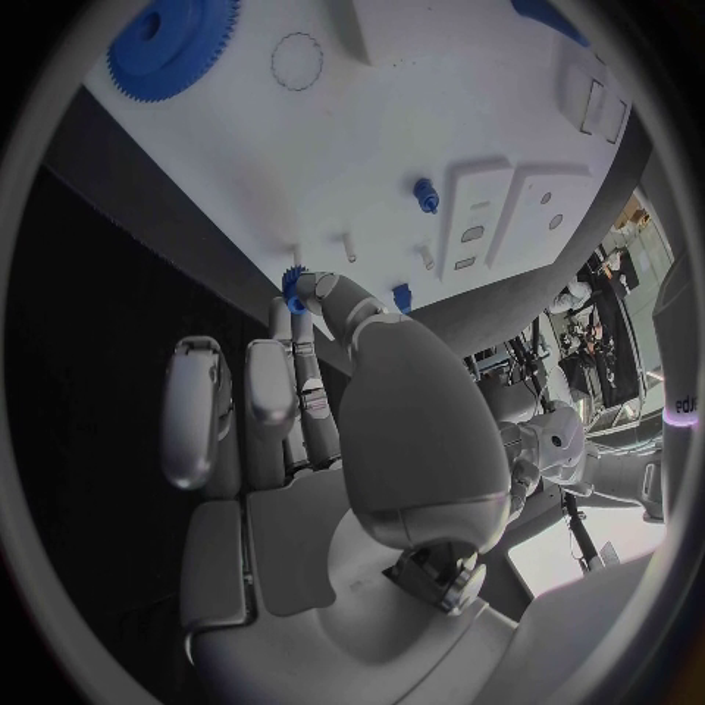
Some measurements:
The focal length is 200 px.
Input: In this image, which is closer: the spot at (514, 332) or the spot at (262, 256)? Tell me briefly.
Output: The nearer one is the spot at (262, 256).
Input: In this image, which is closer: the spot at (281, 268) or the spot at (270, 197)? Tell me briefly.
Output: The nearer one is the spot at (270, 197).
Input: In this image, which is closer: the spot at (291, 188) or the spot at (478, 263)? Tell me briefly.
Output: The nearer one is the spot at (291, 188).
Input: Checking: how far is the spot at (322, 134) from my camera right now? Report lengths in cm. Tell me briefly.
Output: 7.6 cm.
